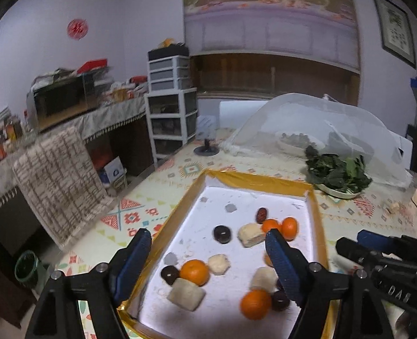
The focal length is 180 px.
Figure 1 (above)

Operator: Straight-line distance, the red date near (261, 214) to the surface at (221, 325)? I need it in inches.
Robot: 7.4
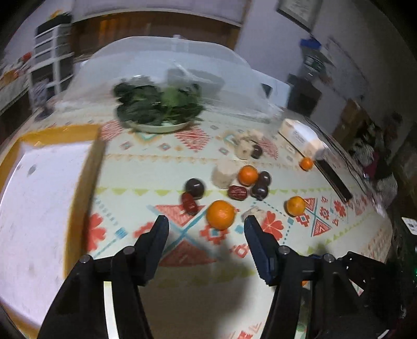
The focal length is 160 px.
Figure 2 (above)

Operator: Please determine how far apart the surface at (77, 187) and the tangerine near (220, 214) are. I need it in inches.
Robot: 6.5
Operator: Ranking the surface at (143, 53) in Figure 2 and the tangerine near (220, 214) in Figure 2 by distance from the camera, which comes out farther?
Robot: surface at (143, 53) in Figure 2
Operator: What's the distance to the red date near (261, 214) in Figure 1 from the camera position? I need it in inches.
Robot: 11.1
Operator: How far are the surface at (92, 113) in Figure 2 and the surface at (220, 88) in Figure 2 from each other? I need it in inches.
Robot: 13.9
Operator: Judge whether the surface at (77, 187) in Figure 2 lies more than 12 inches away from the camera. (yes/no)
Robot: No.
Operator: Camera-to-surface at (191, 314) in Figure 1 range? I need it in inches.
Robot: 6.1
